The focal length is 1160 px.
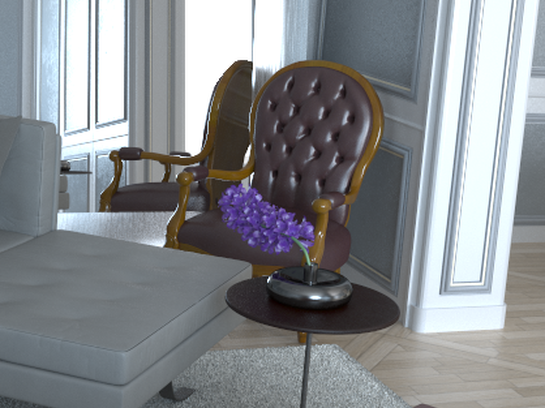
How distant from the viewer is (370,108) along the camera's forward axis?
388 cm

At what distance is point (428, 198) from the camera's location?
3.76m

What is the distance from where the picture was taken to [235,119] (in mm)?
4314

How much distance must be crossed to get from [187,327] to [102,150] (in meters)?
1.57

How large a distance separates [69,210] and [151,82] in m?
0.55

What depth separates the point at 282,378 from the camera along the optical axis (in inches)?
130

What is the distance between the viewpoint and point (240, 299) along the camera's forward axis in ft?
8.92

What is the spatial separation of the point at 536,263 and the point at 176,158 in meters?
1.61

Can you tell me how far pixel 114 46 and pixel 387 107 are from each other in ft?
3.28

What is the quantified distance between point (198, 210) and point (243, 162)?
0.81 ft

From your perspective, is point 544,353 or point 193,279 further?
point 544,353

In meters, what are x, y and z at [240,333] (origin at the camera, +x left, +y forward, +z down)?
(0.10, 3.68, 0.40)

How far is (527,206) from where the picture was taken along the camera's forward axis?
5.14m

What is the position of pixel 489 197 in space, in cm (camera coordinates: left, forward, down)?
(-72, 383, -2)

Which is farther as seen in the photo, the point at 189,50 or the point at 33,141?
the point at 189,50

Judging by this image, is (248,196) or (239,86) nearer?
(248,196)

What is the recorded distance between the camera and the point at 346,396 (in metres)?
3.22

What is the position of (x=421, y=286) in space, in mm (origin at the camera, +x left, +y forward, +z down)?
(-488, 3815, 266)

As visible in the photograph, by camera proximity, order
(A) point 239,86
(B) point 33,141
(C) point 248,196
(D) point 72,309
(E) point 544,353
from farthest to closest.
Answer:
(A) point 239,86
(E) point 544,353
(B) point 33,141
(C) point 248,196
(D) point 72,309

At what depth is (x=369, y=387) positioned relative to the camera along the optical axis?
3287mm

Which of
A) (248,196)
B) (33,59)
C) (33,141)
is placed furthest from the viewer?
(33,59)

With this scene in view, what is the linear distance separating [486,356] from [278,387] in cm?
79

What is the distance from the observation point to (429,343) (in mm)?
3740
